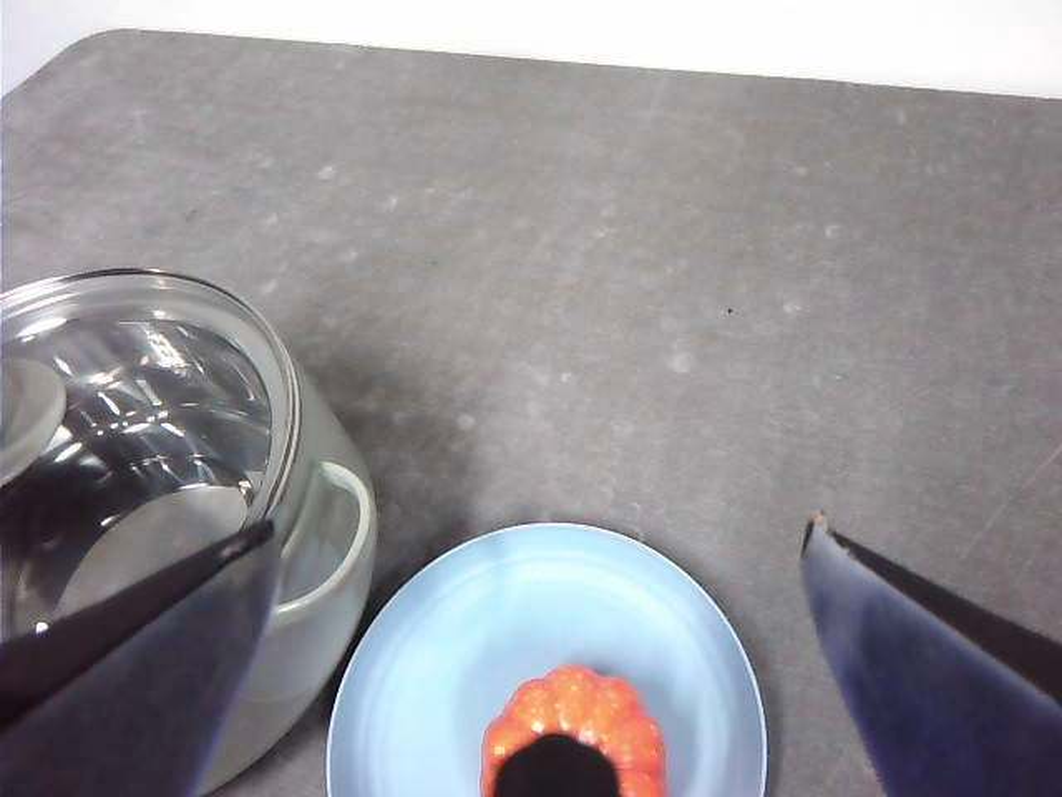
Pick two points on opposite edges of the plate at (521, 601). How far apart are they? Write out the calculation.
Physical span ~ 19.0 cm
Opposite edges: (352, 660), (747, 660)
Span in the image = 747 - 352 = 395 px
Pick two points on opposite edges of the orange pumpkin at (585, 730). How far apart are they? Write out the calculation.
Physical span ~ 7.2 cm
Opposite edges: (487, 730), (659, 730)
Span in the image = 659 - 487 = 172 px
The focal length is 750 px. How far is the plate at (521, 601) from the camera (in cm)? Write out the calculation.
Distance = focal length * physical span / span in the image = 750 * 19.0 / 395 = 36.1 cm
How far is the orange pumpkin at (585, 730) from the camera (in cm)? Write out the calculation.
Distance = focal length * physical span / span in the image = 750 * 7.2 / 172 = 31.4 cm
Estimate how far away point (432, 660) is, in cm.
38.6
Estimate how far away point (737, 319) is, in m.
0.501
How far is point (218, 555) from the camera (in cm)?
10.9
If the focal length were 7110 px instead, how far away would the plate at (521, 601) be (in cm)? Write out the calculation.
Distance = focal length * physical span / span in the image = 7110 * 19.0 / 395 = 342.0 cm
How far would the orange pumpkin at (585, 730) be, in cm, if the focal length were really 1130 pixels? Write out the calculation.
Distance = focal length * physical span / span in the image = 1130 * 7.2 / 172 = 47.3 cm
